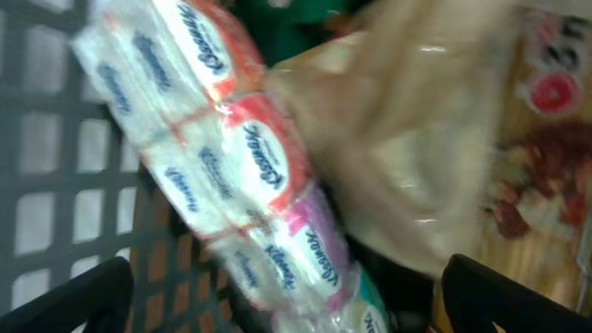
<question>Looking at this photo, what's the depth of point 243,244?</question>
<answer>134 millimeters</answer>
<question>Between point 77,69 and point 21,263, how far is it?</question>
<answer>95 millimeters</answer>
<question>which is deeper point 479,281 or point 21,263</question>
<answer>point 21,263</answer>
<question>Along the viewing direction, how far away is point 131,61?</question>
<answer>135 millimeters</answer>
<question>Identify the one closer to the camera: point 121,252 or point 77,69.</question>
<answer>point 77,69</answer>
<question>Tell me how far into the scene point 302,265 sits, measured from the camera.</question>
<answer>130 millimeters</answer>
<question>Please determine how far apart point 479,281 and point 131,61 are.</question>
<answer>157 millimeters</answer>
